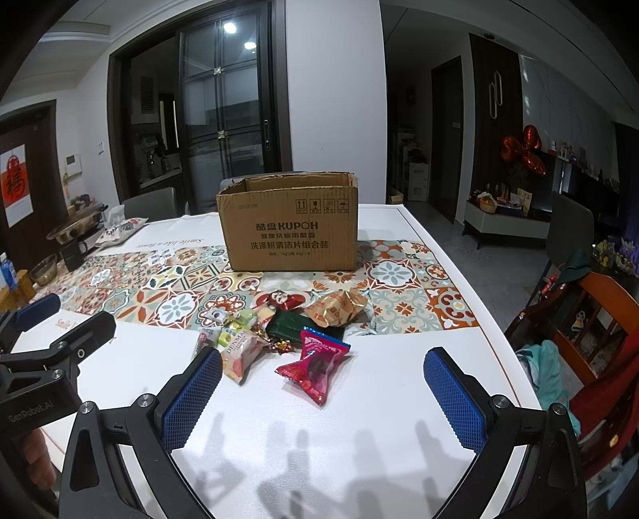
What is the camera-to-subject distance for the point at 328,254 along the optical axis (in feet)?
1.379

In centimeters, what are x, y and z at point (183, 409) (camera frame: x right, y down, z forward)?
(-5.0, 4.8, 6.8)

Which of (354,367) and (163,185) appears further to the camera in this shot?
(163,185)

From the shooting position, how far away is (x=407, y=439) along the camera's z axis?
7.35 inches

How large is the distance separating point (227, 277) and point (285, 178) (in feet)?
0.778

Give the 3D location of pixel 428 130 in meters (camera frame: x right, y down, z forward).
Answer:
(1.559, -2.143, 2.945)

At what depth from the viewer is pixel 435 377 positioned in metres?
0.094

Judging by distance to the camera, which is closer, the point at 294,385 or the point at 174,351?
the point at 294,385

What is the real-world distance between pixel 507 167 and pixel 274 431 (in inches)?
115.71

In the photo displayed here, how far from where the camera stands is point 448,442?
0.175m

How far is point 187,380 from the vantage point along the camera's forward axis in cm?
7.7

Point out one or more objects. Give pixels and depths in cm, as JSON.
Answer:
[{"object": "dark green pack", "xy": [292, 325], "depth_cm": 29.6}, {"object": "pink-red packet", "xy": [316, 365], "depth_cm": 24.1}, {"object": "crinkled golden bag", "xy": [338, 310], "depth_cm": 30.5}, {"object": "red wrapper", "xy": [282, 300], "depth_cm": 34.5}, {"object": "white counter", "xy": [360, 439], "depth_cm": 19.2}]

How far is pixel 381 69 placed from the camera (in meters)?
1.079

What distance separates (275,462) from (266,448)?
1.7 centimetres

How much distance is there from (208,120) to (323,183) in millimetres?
1497

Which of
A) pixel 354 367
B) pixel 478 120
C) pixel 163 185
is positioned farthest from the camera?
pixel 163 185

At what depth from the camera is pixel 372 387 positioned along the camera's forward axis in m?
0.242

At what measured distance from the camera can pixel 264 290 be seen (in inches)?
15.71
